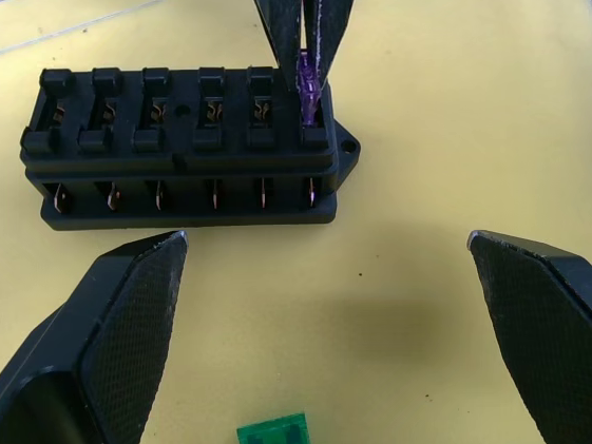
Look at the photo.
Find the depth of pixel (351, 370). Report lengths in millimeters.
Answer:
approximately 112 mm
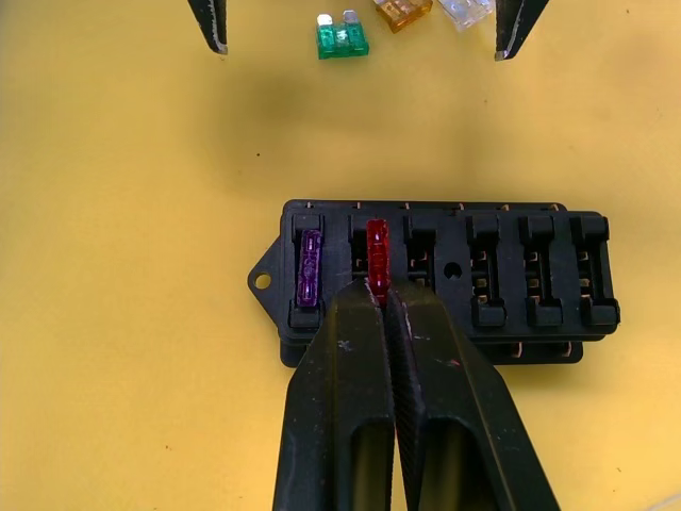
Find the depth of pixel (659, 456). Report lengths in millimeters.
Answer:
approximately 120 mm
